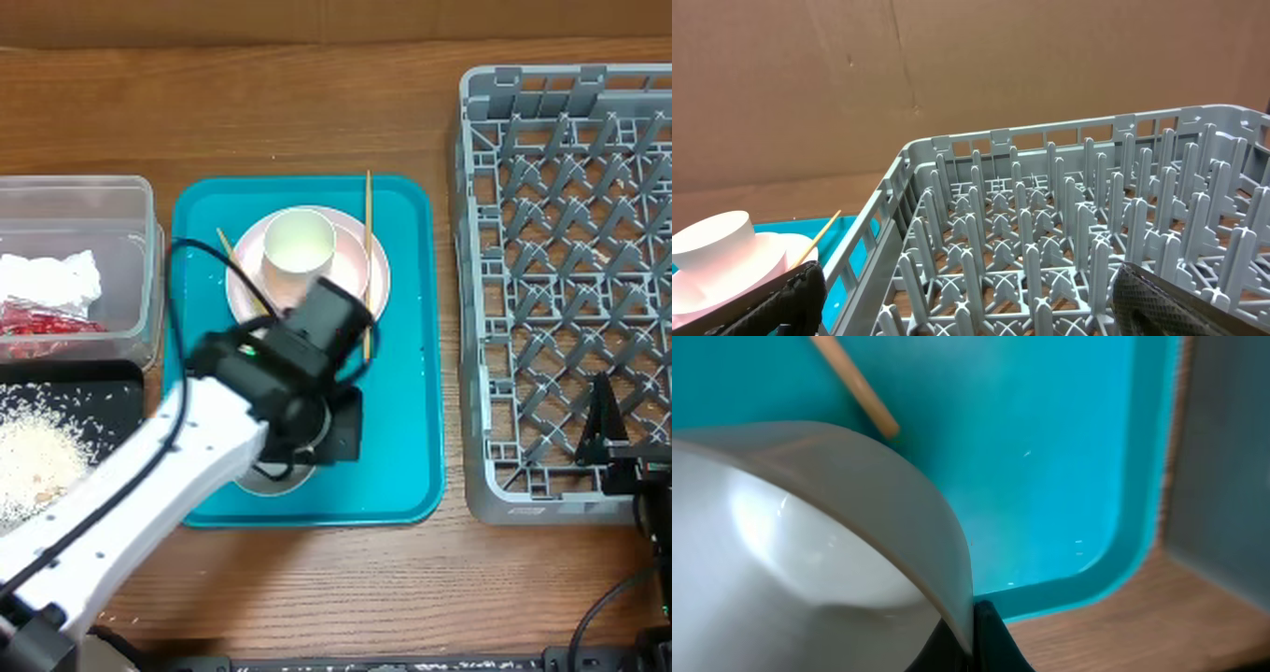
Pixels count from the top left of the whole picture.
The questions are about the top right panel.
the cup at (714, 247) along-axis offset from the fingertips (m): 0.170
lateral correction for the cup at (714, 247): left
